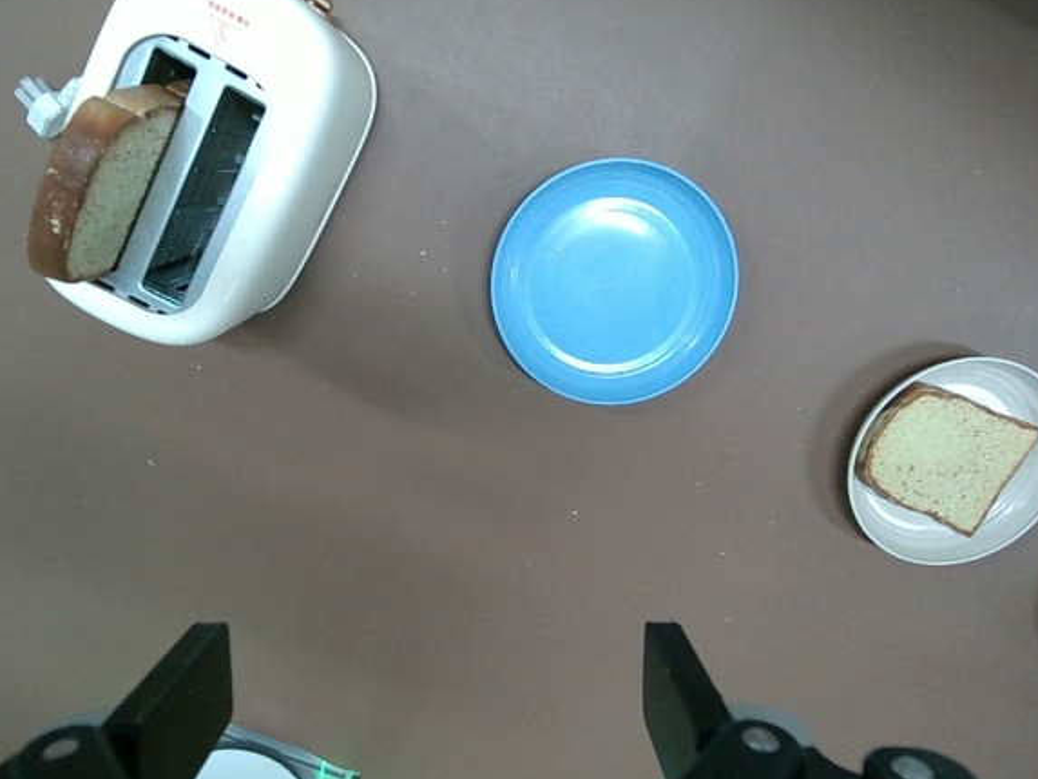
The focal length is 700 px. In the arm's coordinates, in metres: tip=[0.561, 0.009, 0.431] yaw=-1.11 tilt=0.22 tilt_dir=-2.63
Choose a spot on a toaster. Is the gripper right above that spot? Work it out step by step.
Toaster: at (270, 133)
Where the gripper would land: (464, 289)
Offset right in the picture ≈ -0.102 m
Offset up in the picture ≈ 0.122 m
Picture right, in the arm's axes = (cos(yaw), sin(yaw)) = (cos(-1.11), sin(-1.11)) = (0.445, -0.896)
Picture up, in the arm's axes = (-sin(yaw), cos(yaw)) = (0.896, 0.445)
Move = offset right × picture right + offset up × picture up = -0.102 × (0.445, -0.896) + 0.122 × (0.896, 0.445) = (0.064, 0.146) m
Target = tip + move = (0.561, 0.009) + (0.064, 0.146) = (0.625, 0.155) m
Length of the move = √(0.064² + 0.146²) = 0.159 m
Lined up (within 0.02 m)? 0.159 ≥ 0.02, so no
